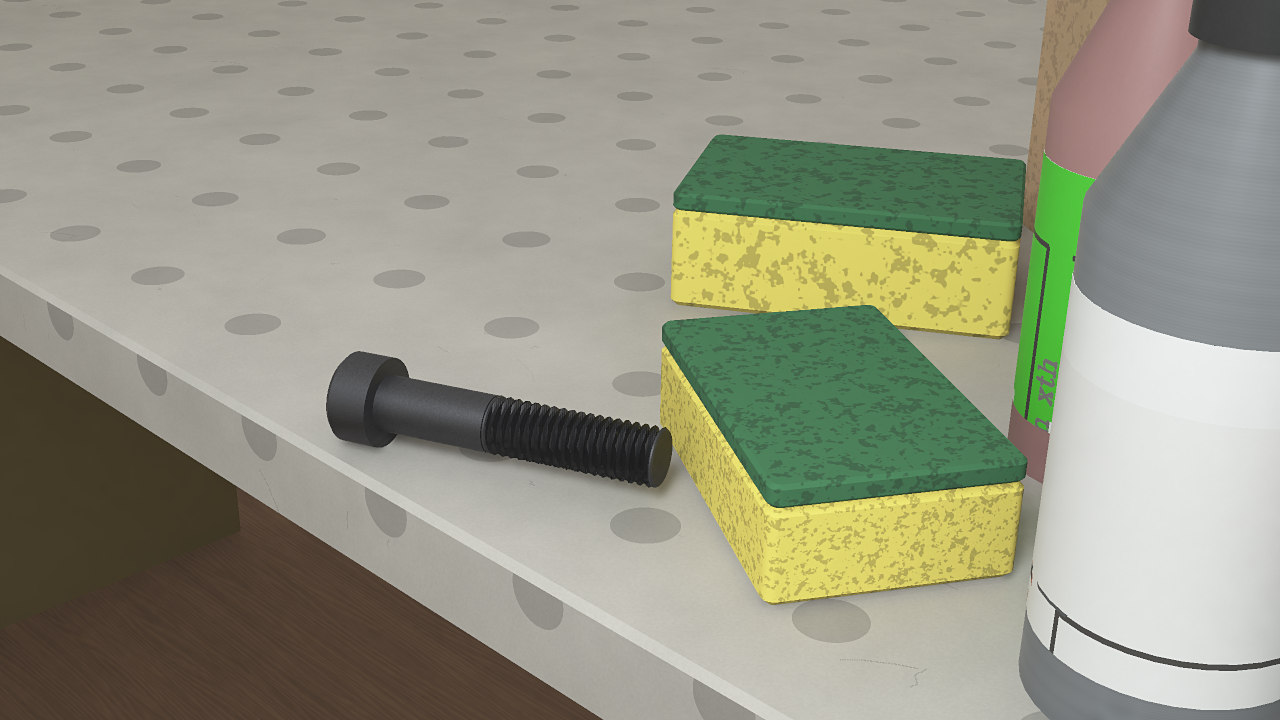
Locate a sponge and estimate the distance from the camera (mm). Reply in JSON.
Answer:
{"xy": [837, 454], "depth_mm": 359}

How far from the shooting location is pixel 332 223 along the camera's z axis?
59.3cm

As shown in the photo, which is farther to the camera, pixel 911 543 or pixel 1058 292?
pixel 1058 292

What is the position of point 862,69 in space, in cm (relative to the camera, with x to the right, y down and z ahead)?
(11.8, -15.4, 82.9)

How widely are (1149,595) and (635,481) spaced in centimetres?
14.1

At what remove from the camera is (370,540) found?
0.417 m

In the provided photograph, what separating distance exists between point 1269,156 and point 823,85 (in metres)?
0.540

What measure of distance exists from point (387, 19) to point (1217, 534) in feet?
2.364

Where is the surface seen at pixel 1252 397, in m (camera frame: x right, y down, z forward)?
(0.107, 0.007, 0.275)

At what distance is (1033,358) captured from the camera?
409 mm

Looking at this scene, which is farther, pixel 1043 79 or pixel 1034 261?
pixel 1043 79

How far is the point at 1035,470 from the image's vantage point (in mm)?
416

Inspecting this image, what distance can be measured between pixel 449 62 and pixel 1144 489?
59.9 cm

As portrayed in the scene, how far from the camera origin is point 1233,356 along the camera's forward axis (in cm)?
27.3

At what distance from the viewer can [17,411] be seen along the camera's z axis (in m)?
1.912

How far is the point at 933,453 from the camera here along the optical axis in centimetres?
36.0

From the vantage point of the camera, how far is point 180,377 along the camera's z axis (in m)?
0.470

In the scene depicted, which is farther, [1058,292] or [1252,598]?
[1058,292]
